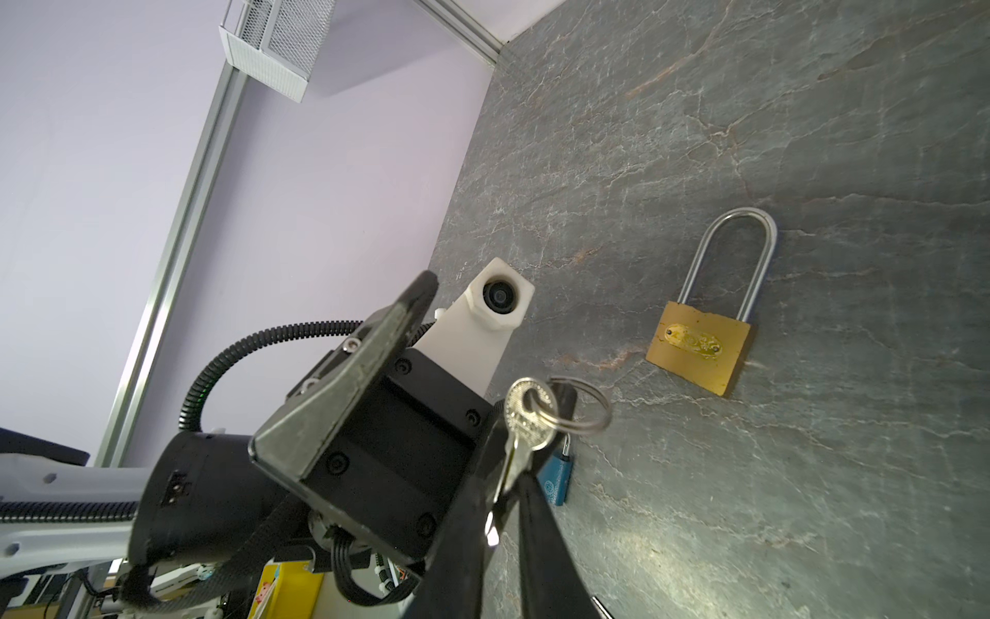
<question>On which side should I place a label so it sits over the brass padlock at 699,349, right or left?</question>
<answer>right</answer>
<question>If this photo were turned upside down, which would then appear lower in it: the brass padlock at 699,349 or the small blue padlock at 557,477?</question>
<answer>the brass padlock</answer>
